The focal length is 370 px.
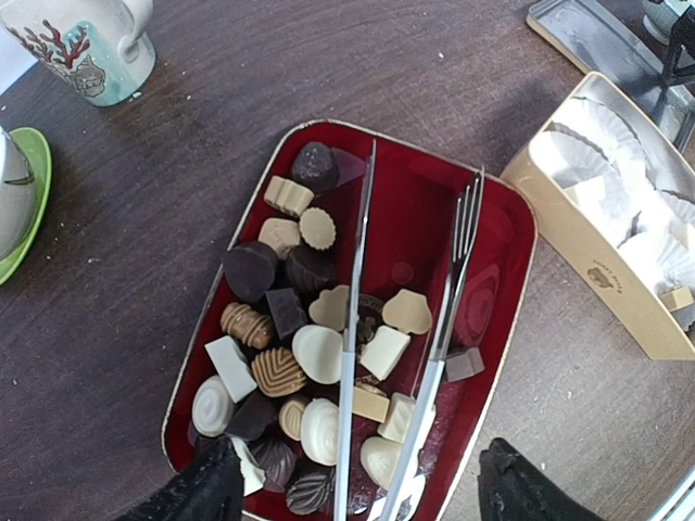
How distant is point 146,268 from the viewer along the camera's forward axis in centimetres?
21.8

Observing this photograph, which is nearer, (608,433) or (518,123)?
(608,433)

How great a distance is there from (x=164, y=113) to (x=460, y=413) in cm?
29.9

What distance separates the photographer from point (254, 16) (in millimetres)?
260

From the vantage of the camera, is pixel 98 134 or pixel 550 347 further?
pixel 98 134

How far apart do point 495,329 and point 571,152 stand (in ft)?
0.449

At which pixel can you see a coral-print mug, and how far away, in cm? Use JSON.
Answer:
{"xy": [83, 45], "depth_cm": 17.0}

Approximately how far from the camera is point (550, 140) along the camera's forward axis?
8.92 inches

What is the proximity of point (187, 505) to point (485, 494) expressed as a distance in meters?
0.079

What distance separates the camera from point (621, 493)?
190 millimetres

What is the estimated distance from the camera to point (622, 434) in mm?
199

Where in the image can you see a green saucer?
(40, 167)

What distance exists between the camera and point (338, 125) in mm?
215

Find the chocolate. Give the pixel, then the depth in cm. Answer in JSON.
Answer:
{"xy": [310, 353], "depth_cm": 18.2}

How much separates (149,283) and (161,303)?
0.017 meters

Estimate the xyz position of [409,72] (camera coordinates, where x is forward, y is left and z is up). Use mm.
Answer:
(248, -40, 151)

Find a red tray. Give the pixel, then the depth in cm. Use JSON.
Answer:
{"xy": [510, 233], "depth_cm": 21.9}

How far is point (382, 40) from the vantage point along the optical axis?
0.832 ft

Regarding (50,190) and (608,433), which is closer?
(608,433)

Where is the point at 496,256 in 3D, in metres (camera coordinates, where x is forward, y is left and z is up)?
(0.219, -0.088, 0.009)

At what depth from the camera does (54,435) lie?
194mm
